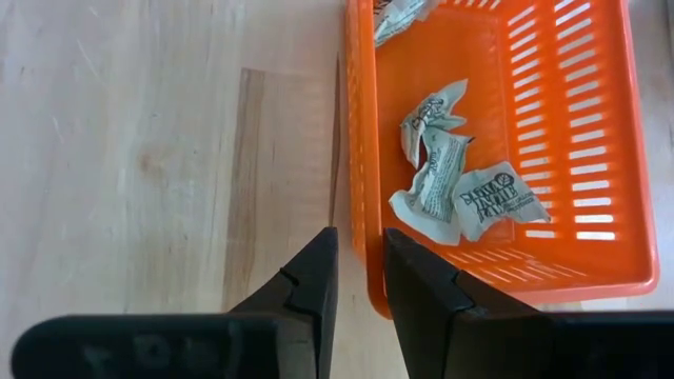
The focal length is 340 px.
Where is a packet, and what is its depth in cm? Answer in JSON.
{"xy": [495, 196], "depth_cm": 15.7}
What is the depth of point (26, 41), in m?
0.132
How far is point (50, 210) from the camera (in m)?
0.127
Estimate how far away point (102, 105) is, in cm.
13.6
